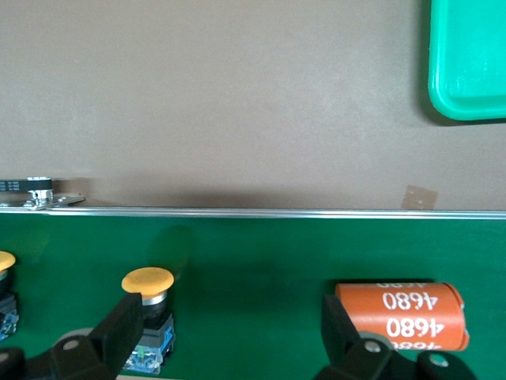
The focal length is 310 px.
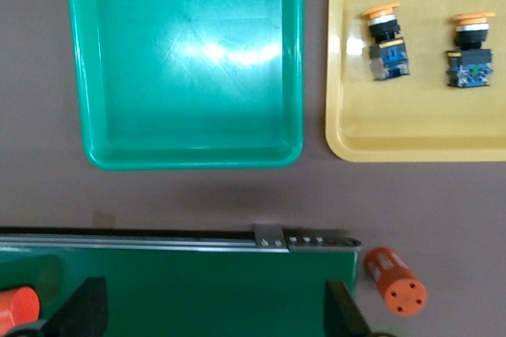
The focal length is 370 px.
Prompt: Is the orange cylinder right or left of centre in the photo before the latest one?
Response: right

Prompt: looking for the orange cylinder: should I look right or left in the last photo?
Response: right

